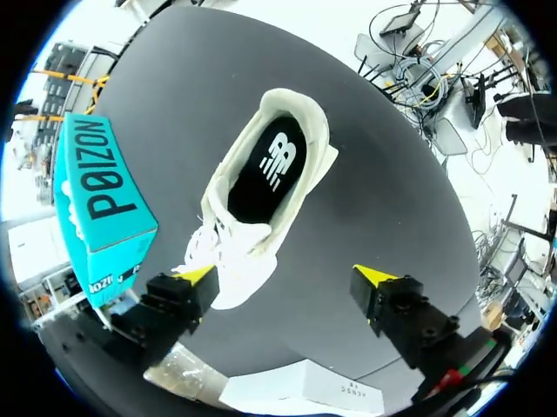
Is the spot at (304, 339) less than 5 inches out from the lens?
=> no
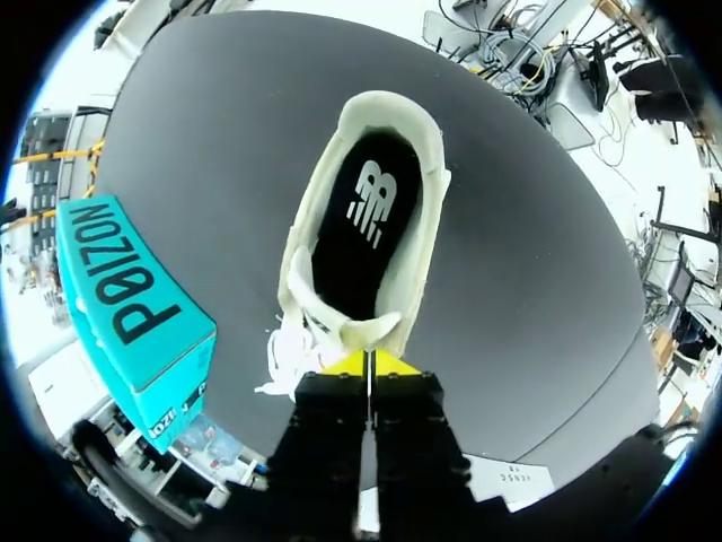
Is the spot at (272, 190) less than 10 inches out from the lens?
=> yes
